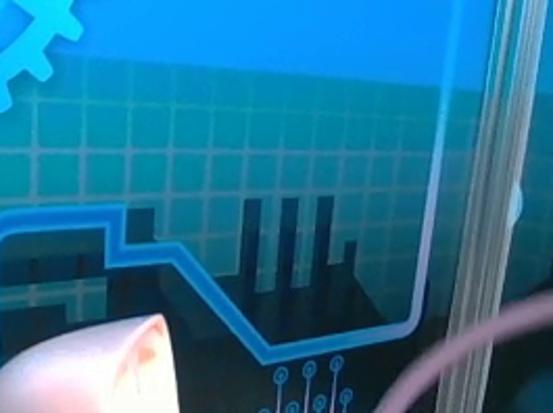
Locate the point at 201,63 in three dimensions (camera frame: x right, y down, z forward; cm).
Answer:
(-5.9, -11.0, 64.7)

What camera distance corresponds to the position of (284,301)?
2.454 feet

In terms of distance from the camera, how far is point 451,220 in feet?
2.904

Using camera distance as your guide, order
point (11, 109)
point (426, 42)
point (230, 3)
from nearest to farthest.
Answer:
point (11, 109), point (230, 3), point (426, 42)

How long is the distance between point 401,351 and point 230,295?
25.6 centimetres

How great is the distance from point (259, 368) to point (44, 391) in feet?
2.238

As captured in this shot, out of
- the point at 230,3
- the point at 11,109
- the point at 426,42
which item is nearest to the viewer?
the point at 11,109

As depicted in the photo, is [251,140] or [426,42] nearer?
[251,140]

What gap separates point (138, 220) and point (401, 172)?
0.301 meters

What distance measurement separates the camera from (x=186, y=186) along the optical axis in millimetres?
656

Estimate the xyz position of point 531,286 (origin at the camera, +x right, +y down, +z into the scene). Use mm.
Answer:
(274, 87, 874)

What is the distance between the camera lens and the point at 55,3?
562 mm

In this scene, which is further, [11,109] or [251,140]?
[251,140]

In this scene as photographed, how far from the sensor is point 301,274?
75.6 cm

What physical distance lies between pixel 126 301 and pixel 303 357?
213mm

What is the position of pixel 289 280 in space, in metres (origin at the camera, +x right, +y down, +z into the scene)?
(0.011, 0.069, 0.746)

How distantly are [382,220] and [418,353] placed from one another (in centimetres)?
17.6

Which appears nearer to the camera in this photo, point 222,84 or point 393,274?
point 222,84

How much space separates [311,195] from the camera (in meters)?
0.746

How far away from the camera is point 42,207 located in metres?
0.578

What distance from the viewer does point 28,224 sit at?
1.881 feet

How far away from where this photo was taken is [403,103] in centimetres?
80.3

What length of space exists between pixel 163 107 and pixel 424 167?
1.049 ft
